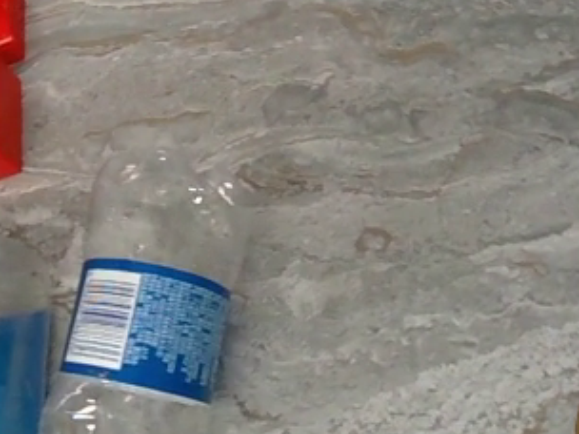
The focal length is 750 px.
Q: is the blue label at 147,318 thinner than 0.04 metres across
(1) No
(2) Yes
A: 1
Q: Estimate the distance that separates the blue-labelled bottle at 124,414 and the blue label at 147,318.
(1) 0.03 metres
(2) 0.02 metres
A: 1
Q: Say the depth of the blue label at 147,318.
(1) 0.25 metres
(2) 0.12 metres
(3) 0.55 metres
(4) 0.05 metres
A: 1
